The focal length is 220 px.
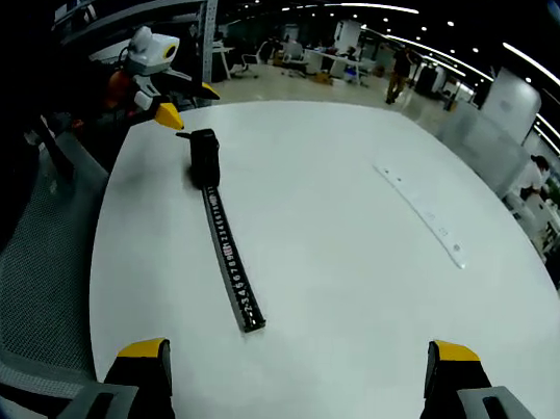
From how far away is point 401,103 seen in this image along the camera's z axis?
11.624 ft

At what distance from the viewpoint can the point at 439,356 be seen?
6.6cm

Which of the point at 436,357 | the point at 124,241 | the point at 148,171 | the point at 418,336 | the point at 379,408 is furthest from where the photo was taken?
the point at 148,171

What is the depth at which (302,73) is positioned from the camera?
13.146ft

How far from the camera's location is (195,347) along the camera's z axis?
186 millimetres

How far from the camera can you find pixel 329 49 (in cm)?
358.9

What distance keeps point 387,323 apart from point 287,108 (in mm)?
584

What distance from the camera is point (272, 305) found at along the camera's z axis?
0.750 feet

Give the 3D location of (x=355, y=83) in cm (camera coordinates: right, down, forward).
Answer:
(153.3, -277.3, 400.5)

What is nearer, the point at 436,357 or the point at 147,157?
the point at 436,357

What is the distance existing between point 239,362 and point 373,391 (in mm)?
150

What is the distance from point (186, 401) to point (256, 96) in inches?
126.76

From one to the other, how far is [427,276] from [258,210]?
274 millimetres

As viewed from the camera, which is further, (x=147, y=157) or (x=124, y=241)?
(x=147, y=157)

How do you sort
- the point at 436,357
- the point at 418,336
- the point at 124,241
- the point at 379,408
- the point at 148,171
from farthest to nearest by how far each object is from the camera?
the point at 148,171 → the point at 124,241 → the point at 418,336 → the point at 379,408 → the point at 436,357

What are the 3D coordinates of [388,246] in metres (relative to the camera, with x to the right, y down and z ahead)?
(0.162, 0.054, 0.297)

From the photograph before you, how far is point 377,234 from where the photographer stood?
31.1cm

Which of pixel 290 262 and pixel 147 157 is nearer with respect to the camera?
pixel 290 262

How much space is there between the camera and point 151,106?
25.1cm

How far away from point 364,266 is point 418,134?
63.9 centimetres

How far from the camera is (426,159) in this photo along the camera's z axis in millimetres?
516

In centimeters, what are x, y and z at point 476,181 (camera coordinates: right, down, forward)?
(64.1, -11.8, 51.2)

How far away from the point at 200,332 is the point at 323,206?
0.815 feet
